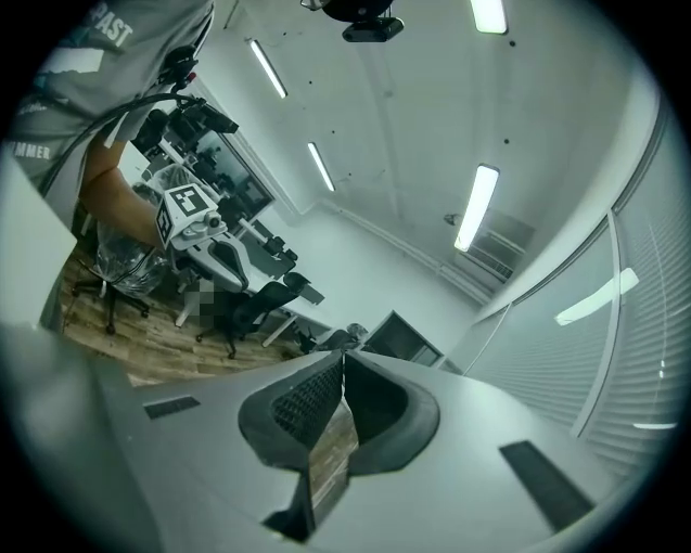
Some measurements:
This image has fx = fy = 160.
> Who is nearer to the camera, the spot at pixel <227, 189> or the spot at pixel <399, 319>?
Between the spot at pixel <227, 189> and the spot at pixel <399, 319>, the one that comes first in depth is the spot at pixel <399, 319>.
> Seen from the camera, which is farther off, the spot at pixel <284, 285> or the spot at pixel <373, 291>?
Looking at the spot at pixel <284, 285> and the spot at pixel <373, 291>, the one further back is the spot at pixel <373, 291>.
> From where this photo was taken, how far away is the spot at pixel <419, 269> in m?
The estimated depth of the spot at pixel <419, 269> from the camera is 3.44 meters.
